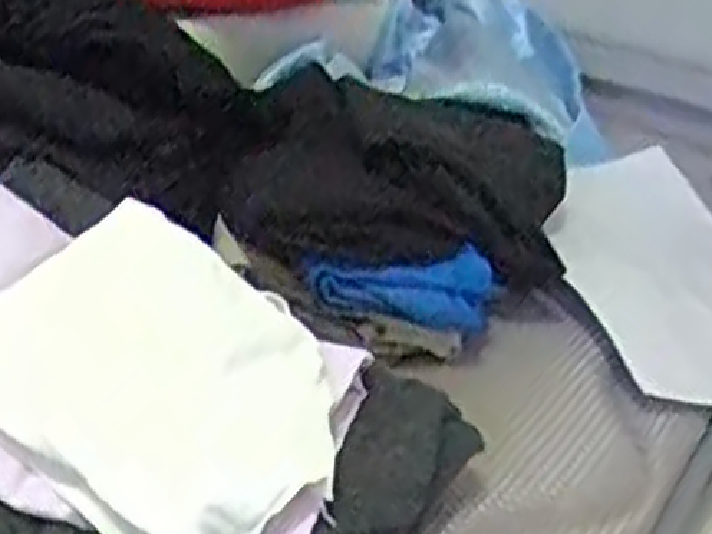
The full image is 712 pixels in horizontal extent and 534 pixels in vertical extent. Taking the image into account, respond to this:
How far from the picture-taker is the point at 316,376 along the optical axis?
50.6 centimetres

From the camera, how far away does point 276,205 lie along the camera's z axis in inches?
24.38

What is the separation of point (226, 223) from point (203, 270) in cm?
11.8

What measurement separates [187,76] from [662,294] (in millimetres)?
349

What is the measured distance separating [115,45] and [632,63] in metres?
0.46

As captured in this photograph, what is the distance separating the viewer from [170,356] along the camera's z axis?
48.7cm

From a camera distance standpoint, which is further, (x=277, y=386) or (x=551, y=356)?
(x=551, y=356)

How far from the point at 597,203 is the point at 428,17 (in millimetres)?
232

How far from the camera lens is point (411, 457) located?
20.19 inches

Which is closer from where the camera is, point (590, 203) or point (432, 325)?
point (432, 325)

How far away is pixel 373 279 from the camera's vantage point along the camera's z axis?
2.043ft

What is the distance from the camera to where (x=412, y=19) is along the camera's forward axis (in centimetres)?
91.7

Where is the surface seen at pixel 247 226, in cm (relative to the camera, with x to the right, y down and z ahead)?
(-6.0, -2.3, 62.4)

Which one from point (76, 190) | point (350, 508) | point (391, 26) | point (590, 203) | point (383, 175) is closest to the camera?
point (350, 508)

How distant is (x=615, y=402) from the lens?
2.155ft

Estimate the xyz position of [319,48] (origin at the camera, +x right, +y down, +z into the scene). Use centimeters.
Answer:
(-2.7, -16.1, 83.6)

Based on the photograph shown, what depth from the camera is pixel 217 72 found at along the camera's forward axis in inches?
25.90

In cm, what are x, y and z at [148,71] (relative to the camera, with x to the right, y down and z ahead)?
(-12.1, -11.5, 65.6)

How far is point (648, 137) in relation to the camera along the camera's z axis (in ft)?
2.98

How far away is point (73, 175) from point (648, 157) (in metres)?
0.40

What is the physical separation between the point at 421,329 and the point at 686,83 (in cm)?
36.3

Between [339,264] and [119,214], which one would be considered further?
[339,264]

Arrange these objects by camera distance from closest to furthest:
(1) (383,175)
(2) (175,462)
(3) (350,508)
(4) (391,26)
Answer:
1. (2) (175,462)
2. (3) (350,508)
3. (1) (383,175)
4. (4) (391,26)
